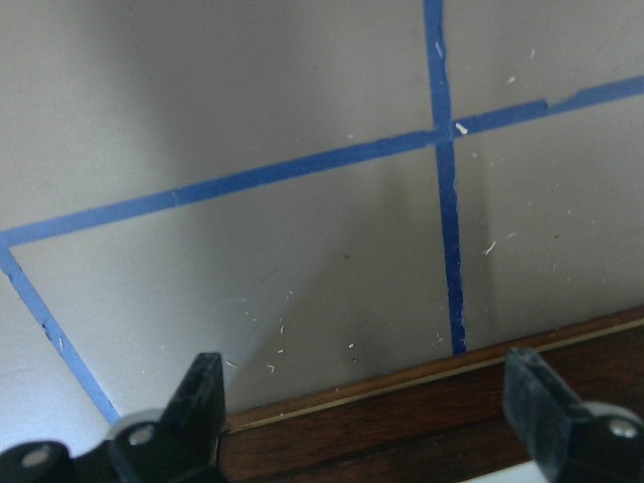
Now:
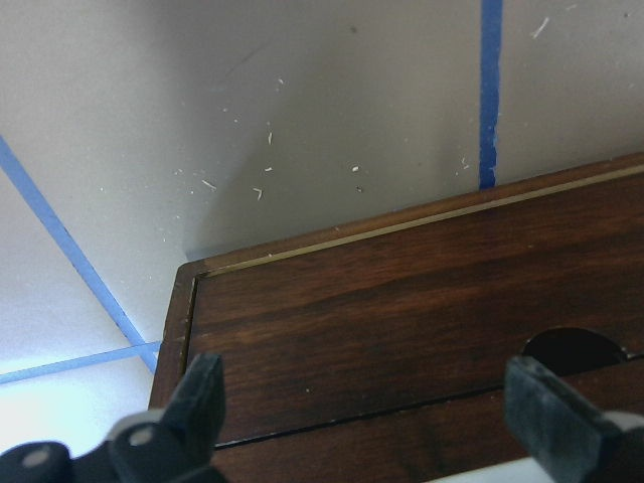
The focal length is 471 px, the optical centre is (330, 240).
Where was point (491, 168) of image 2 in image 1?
[461, 339]
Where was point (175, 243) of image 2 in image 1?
hidden
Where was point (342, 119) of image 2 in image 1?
[339, 313]
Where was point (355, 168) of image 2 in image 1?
[351, 345]
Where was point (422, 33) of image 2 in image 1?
[398, 257]
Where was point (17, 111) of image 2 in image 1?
[86, 320]
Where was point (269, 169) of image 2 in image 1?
[280, 351]
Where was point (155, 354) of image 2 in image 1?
out of view
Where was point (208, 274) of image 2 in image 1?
[229, 431]
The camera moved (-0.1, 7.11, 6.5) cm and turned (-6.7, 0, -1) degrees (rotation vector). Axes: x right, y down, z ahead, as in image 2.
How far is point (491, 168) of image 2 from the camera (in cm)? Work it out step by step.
Match in image 1: (461, 339)
Lens distortion: small
With the camera's turn undone = (461, 339) rotated by (6.7, 0, 1) degrees = (457, 285)
Shift in y = 285 - 168 = 117 px
Pixels from centre = 285 - 240 = 45 px
Depth = (focal length * move down - pixels from centre * move ahead) / shift = (471 * 7.11 - 45 * 6.5) / 117 = (3348.81 - 292.5) / 117 = 3056.31 / 117 = 26.1 cm
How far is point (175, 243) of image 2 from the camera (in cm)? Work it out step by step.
Match in image 1: hidden, so can't triangulate
Depth: about 27.1 cm
